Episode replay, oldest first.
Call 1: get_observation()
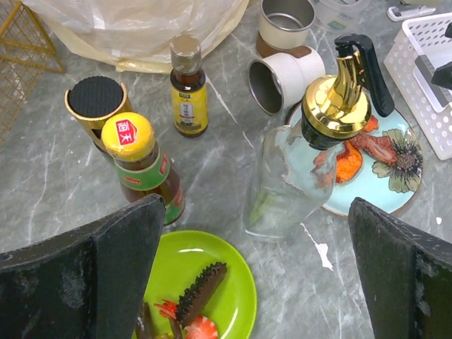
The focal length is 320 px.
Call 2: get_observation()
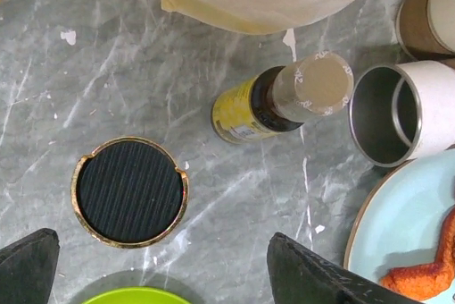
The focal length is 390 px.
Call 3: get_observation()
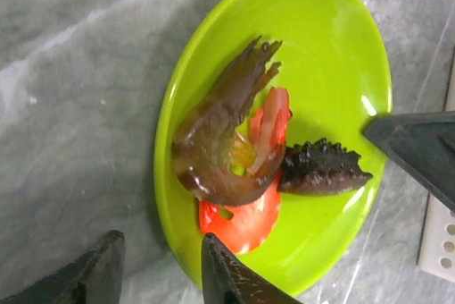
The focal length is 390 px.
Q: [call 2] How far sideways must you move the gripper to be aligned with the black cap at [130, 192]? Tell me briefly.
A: Best guess: 0.4 in left.
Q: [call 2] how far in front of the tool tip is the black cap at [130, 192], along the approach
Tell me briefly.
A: Approximately 0.4 in.
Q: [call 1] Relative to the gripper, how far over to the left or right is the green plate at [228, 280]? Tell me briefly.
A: 1.5 in left.
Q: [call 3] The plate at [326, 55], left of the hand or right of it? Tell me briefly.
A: Right, as far as I can tell.
